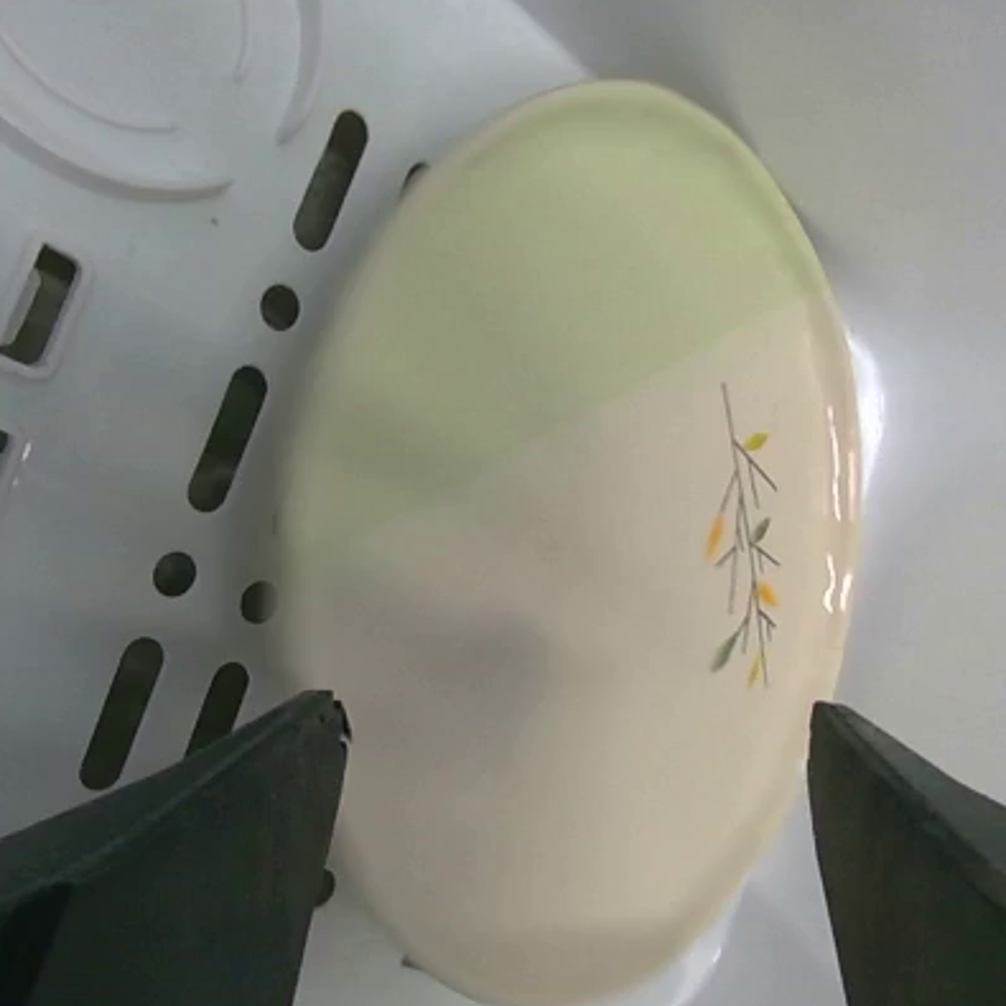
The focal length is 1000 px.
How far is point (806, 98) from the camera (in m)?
0.231
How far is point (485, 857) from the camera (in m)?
0.231
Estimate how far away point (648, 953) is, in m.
0.271
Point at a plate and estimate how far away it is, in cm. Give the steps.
Pixel: (571, 505)
Opposite edges: (567, 90), (567, 1004)
Span in pixels = 1004 − 90 = 914 px
True span ≈ 21.6 cm
Distance from the camera = focal length × true span / span in pixels = 1000 × 21.6 / 914 = 23.6 cm
